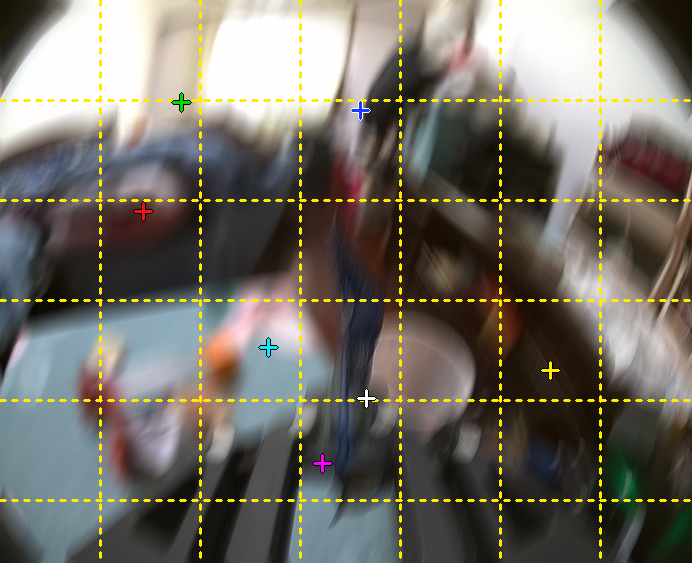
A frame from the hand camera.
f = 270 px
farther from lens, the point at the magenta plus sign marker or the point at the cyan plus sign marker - The point at the cyan plus sign marker.
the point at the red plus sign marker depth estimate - 42.9 cm.
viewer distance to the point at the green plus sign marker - 200.5 cm.
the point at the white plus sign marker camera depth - 9.4 cm.
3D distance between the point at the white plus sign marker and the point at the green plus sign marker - 352.0 cm.
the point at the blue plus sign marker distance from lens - 236.1 cm.
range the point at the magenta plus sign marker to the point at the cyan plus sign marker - 26.9 cm.
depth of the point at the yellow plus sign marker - 32.3 cm.
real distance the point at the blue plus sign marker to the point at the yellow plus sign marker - 297.0 cm.
